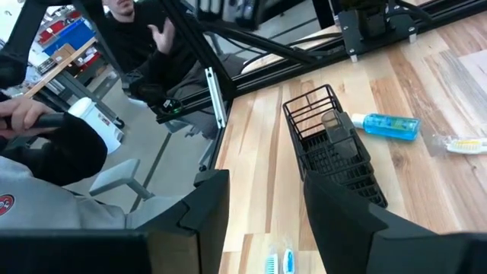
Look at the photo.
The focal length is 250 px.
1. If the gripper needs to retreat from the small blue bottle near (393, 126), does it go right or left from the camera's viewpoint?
Left
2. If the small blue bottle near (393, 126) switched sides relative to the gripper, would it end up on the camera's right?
No
